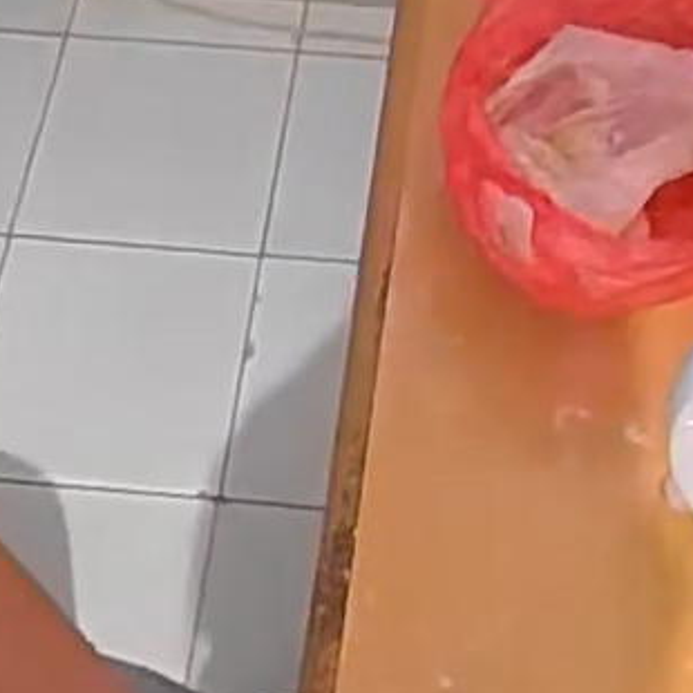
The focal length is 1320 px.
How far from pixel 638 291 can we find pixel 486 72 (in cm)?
13.3

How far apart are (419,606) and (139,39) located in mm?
1197

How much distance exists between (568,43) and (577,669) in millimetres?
307

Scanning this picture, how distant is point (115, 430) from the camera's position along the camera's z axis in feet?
4.753

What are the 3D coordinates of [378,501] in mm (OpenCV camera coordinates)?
(16, 76, 650)

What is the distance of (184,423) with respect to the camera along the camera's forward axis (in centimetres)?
144.7

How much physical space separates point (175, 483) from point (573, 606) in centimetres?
84.4

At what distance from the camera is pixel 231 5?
1.655m

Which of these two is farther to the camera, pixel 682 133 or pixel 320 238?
pixel 320 238

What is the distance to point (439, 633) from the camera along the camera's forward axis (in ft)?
2.030

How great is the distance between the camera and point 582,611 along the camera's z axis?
2.031 ft

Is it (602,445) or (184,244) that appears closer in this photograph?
(602,445)

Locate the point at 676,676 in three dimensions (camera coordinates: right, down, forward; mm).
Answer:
(151, 151, 600)

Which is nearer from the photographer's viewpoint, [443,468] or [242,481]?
[443,468]

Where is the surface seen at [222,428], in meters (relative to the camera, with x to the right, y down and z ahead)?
(-0.133, 0.088, 1.441)

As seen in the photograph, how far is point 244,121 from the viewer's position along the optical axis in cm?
161.3

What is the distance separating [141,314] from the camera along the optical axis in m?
1.510

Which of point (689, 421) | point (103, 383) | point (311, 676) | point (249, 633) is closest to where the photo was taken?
point (689, 421)

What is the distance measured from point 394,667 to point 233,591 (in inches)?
29.48

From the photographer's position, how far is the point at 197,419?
1448 millimetres

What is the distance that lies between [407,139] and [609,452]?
20.8 centimetres

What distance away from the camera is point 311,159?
1.565m

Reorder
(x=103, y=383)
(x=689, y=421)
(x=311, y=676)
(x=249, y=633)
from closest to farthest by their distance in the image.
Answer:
1. (x=689, y=421)
2. (x=311, y=676)
3. (x=249, y=633)
4. (x=103, y=383)
